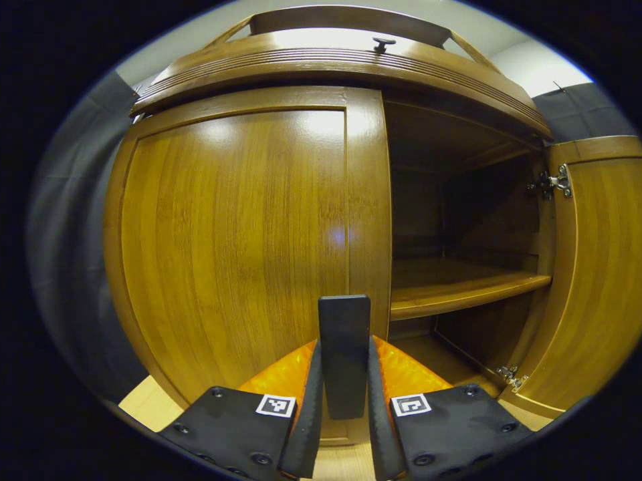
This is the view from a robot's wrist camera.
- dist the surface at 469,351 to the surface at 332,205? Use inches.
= 18.9
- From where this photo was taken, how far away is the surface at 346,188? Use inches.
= 6.1
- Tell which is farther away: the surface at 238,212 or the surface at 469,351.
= surface at 469,351
